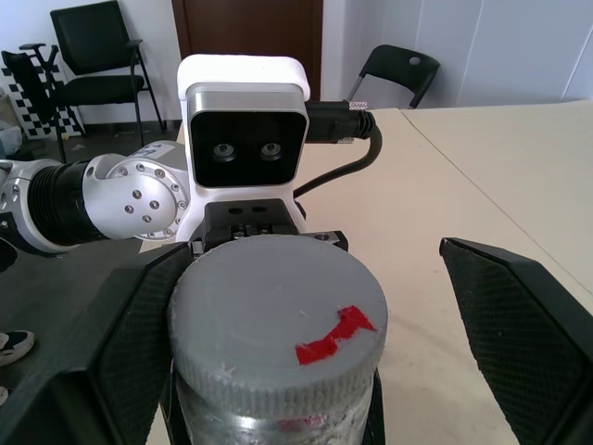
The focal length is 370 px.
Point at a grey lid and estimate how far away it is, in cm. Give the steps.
Position in the image: (262, 296)
Edge pixels: (170, 326), (386, 326)
Size in the image = 386 - 170 = 216 px
True size ≈ 4.3 cm
Distance from the camera = focal length × true size / size in the image = 370 × 4.3 / 216 = 7.4 cm
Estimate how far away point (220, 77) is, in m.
0.121
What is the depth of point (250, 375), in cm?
6.3
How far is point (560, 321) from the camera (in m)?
0.061
